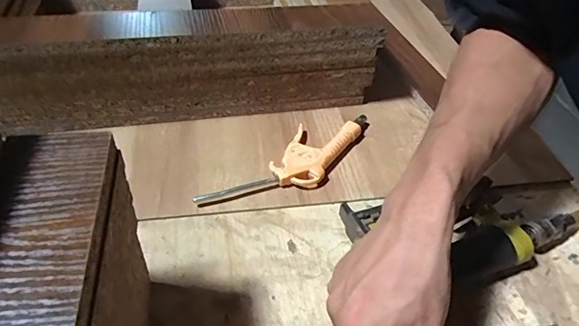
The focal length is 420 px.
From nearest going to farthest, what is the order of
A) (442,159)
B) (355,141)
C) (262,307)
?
1. (442,159)
2. (262,307)
3. (355,141)

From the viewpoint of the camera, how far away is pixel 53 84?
466 millimetres

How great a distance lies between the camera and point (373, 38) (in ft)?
1.72

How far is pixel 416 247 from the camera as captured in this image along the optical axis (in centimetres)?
27.7

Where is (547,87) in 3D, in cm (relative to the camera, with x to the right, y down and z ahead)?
(21.8, -6.4, 35.8)

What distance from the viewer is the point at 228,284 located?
0.40 meters

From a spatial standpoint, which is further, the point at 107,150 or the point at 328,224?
the point at 328,224

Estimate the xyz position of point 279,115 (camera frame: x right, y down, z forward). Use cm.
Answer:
(-1.3, -6.4, 57.1)

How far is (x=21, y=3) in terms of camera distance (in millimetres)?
619

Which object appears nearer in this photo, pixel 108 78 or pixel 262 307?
pixel 262 307

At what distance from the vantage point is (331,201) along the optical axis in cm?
47.4

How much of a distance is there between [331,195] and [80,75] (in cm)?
31.1

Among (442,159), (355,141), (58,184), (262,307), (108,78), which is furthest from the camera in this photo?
(355,141)

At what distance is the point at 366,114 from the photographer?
57.7 cm

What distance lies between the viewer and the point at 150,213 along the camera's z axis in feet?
1.43

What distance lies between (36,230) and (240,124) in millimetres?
368

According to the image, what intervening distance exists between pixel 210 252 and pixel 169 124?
20.0cm

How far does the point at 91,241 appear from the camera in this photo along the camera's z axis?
20.6cm

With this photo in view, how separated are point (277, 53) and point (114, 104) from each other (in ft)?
0.68

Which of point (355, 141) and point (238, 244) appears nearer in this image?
point (238, 244)

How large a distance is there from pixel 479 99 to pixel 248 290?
25.9 cm

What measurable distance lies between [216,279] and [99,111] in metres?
0.26

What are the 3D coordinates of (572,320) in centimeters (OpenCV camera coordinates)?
(26.0, 14.5, 38.9)
